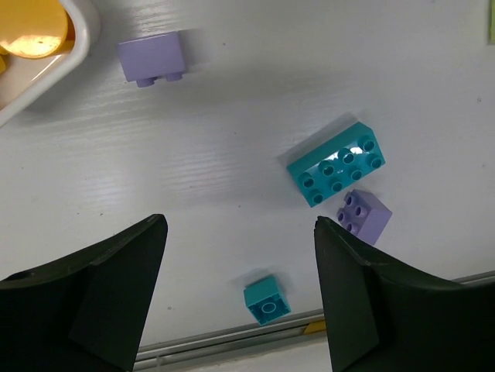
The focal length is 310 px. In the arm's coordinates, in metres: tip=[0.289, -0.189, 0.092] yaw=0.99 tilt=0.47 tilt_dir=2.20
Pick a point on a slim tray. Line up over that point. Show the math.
Slim tray: pixel (83, 31)
Where the gripper would land: (220, 164)
Error right in the image ≈ -0.058 m
Error up in the image ≈ 0.084 m
Image right, in the arm's axes = (cos(yaw), sin(yaw)) = (cos(0.99), sin(0.99)) = (0.549, 0.836)
Image up, in the arm's axes = (-sin(yaw), cos(yaw)) = (-0.836, 0.549)
Move = error right × image right + error up × image up = -0.058 × (0.549, 0.836) + 0.084 × (-0.836, 0.549) = (-0.102, -0.002) m
New position = tip + move = (0.289, -0.189) + (-0.102, -0.002) = (0.187, -0.191) m
Distance to move = √((-0.102)² + (-0.002)²) = 0.102 m
Lined up already (within 0.02 m)? 0.102 ≥ 0.02, so no
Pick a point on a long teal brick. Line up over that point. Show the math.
Long teal brick: pixel (338, 164)
Where the gripper would land: (220, 164)
Error right in the image ≈ 0.081 m
Error up in the image ≈ 0.003 m
Image right, in the arm's axes = (cos(yaw), sin(yaw)) = (cos(0.99), sin(0.99)) = (0.549, 0.836)
Image up, in the arm's axes = (-sin(yaw), cos(yaw)) = (-0.836, 0.549)
Move = error right × image right + error up × image up = 0.081 × (0.549, 0.836) + 0.003 × (-0.836, 0.549) = (0.042, 0.069) m
New position = tip + move = (0.289, -0.189) + (0.042, 0.069) = (0.331, -0.120) m
Distance to move = √(0.042² + 0.069²) = 0.081 m
Lined up already (within 0.02 m)? 0.081 ≥ 0.02, so no
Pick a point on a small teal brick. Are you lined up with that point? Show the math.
Small teal brick: pixel (267, 299)
Where the gripper would land: (220, 164)
Error right in the image ≈ 0.037 m
Error up in the image ≈ -0.125 m
Image right, in the arm's axes = (cos(yaw), sin(yaw)) = (cos(0.99), sin(0.99)) = (0.549, 0.836)
Image up, in the arm's axes = (-sin(yaw), cos(yaw)) = (-0.836, 0.549)
Move = error right × image right + error up × image up = 0.037 × (0.549, 0.836) + (-0.125) × (-0.836, 0.549) = (0.125, -0.038) m
New position = tip + move = (0.289, -0.189) + (0.125, -0.038) = (0.414, -0.227) m
Distance to move = √(0.125² + (-0.038)²) = 0.131 m
Lined up (within 0.02 m)? 0.131 ≥ 0.02, so no
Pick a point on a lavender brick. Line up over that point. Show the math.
Lavender brick: pixel (363, 215)
Where the gripper would land: (220, 164)
Error right in the image ≈ 0.104 m
Error up in the image ≈ -0.036 m
Image right, in the arm's axes = (cos(yaw), sin(yaw)) = (cos(0.99), sin(0.99)) = (0.549, 0.836)
Image up, in the arm's axes = (-sin(yaw), cos(yaw)) = (-0.836, 0.549)
Move = error right × image right + error up × image up = 0.104 × (0.549, 0.836) + (-0.036) × (-0.836, 0.549) = (0.087, 0.067) m
New position = tip + move = (0.289, -0.189) + (0.087, 0.067) = (0.376, -0.122) m
Distance to move = √(0.087² + 0.067²) = 0.110 m
Lined up already (within 0.02 m)? 0.110 ≥ 0.02, so no
